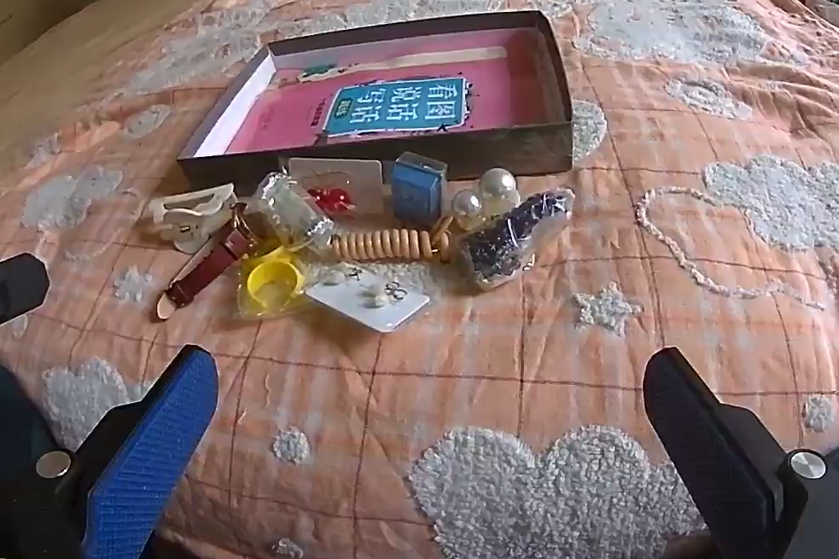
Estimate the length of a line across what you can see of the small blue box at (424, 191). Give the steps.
True size ≈ 3.4 cm
Opposite edges: (391, 188), (443, 193)
Apparent size = √((443 − 391)² + (193 − 188)²) = 52 px
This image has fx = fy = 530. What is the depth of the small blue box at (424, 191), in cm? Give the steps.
Distance = focal length × true size ÷ apparent size = 530 × 3.4 ÷ 52 = 34.7 cm
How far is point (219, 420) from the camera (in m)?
0.264
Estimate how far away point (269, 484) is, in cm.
24.4
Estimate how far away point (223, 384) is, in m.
0.276
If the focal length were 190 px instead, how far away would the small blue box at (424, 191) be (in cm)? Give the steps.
Distance = focal length × true size ÷ apparent size = 190 × 3.4 ÷ 52 = 12.4 cm
